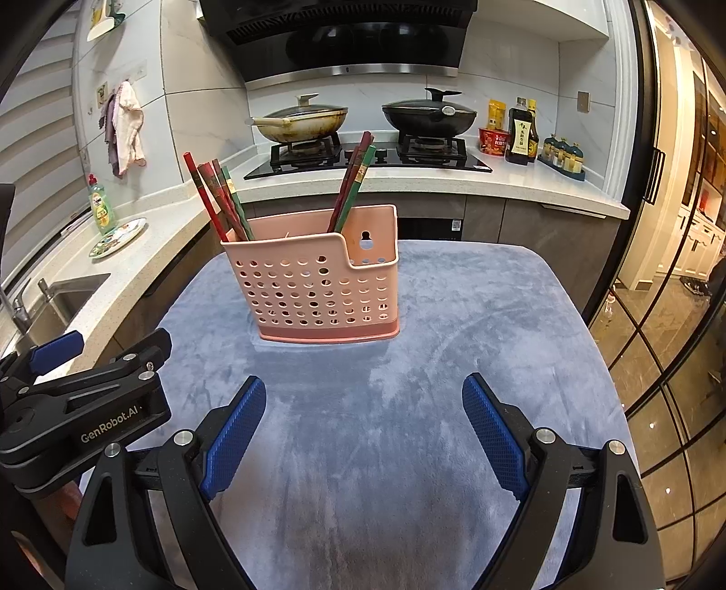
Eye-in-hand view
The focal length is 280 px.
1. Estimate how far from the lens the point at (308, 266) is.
Approx. 273 mm
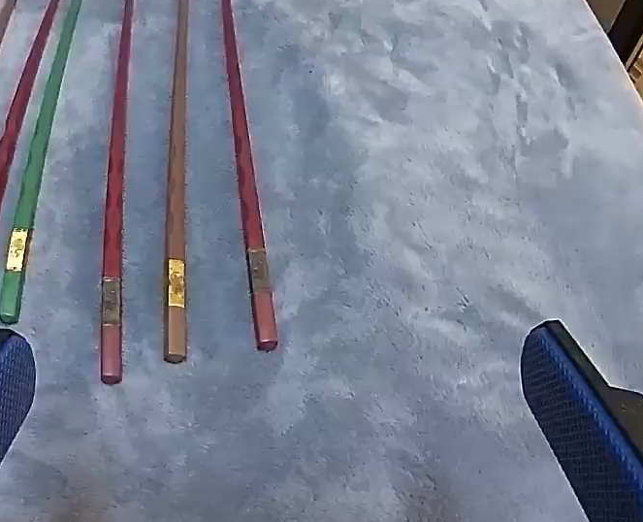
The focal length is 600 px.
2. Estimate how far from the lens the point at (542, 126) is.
Approx. 298 mm
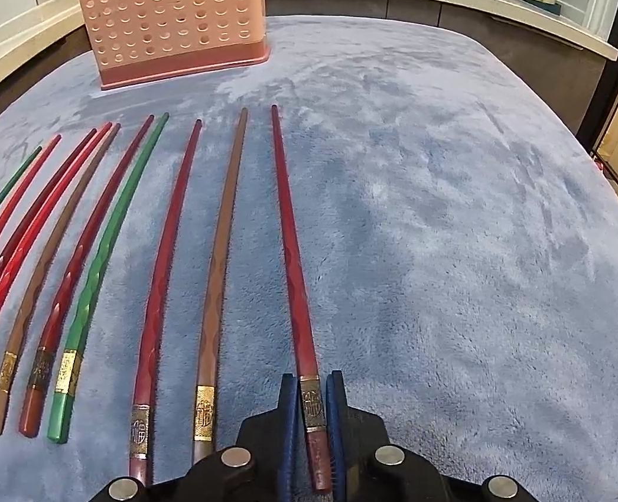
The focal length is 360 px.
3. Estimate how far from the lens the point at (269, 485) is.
Approx. 67 mm
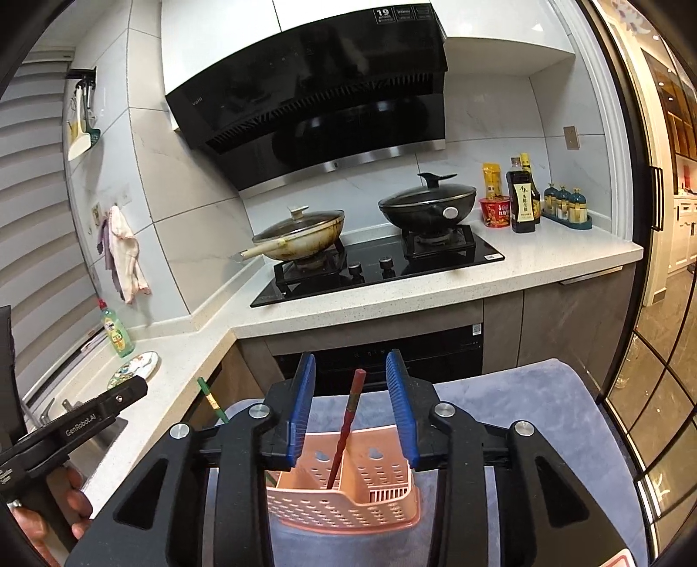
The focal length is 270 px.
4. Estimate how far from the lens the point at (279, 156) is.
Approx. 931 mm
